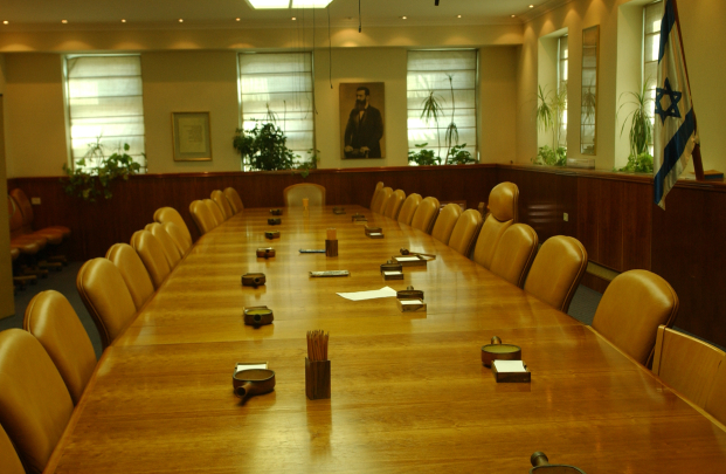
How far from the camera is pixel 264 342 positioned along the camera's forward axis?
2256 mm

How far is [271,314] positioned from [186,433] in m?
0.96

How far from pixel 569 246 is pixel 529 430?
1.47 metres

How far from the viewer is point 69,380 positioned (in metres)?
2.06

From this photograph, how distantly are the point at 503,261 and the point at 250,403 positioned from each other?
85.5 inches

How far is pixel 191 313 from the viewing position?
2.70 meters

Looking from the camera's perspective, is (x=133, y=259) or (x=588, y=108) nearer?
(x=133, y=259)

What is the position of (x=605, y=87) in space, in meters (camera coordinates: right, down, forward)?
(2.45, -1.52, 7.50)

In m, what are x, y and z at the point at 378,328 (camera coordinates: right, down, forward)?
(0.05, 0.30, 2.39)

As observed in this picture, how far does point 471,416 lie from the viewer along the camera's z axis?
1.61m

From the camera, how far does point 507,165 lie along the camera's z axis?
31.6 feet

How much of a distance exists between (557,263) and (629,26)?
509 centimetres

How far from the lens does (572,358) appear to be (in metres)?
2.02

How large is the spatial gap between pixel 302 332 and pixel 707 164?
4646 millimetres

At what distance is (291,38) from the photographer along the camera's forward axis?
9.78m

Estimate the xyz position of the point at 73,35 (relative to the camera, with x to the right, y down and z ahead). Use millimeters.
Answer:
(-3728, -2584, 9460)

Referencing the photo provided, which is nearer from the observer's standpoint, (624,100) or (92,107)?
(624,100)

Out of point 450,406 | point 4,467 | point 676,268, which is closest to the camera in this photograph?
point 4,467

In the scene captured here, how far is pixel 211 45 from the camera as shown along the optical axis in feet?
31.6

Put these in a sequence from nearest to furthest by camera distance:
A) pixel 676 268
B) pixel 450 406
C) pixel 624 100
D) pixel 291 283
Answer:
pixel 450 406 < pixel 291 283 < pixel 676 268 < pixel 624 100

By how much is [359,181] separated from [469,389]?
8.26 metres

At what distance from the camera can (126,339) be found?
7.60ft
